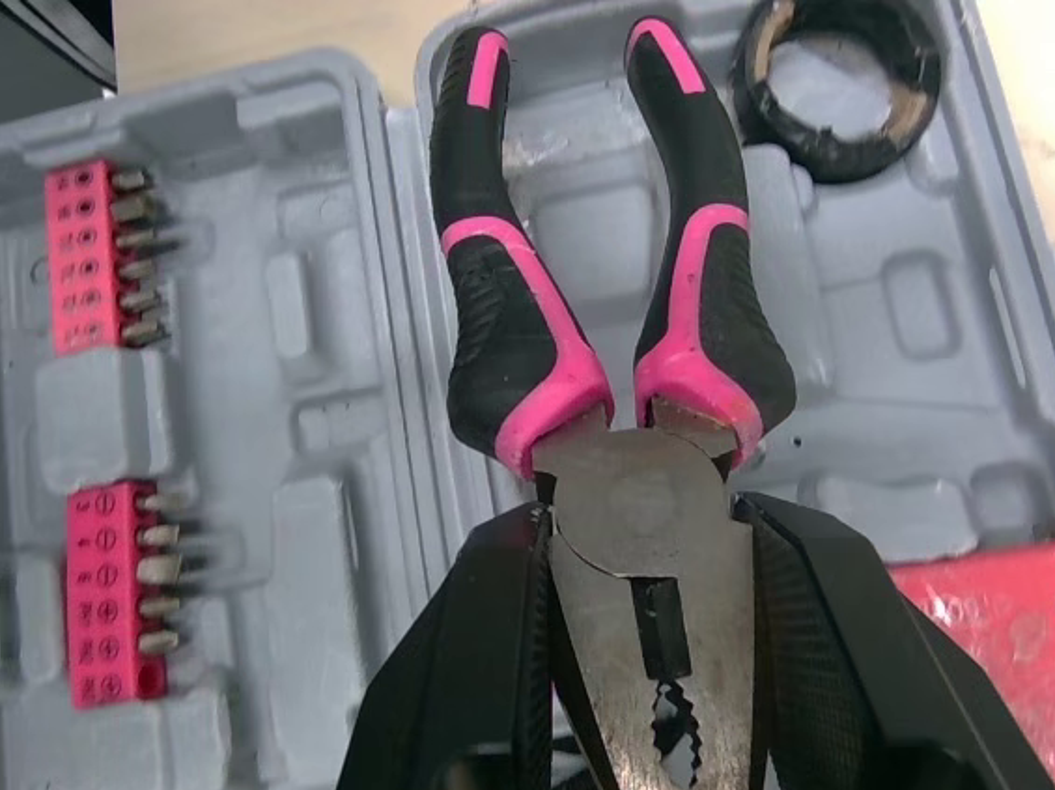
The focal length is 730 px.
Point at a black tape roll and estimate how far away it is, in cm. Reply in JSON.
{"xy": [886, 27], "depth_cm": 16.5}
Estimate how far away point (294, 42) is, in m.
0.192
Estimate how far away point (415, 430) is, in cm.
15.5
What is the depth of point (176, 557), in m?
0.162
